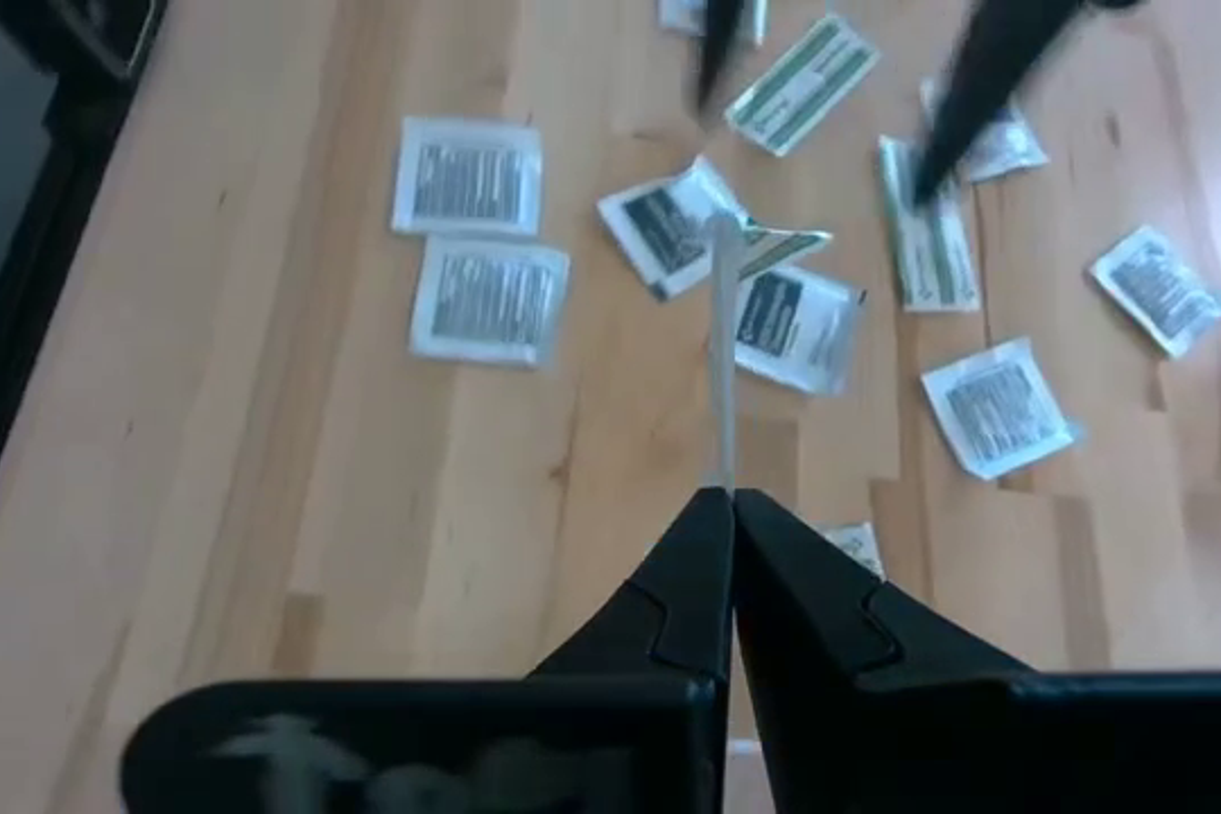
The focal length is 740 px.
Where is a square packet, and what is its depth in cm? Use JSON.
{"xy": [471, 161], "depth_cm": 30.3}
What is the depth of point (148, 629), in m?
0.232
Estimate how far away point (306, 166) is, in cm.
29.0
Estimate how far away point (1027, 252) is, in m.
0.343
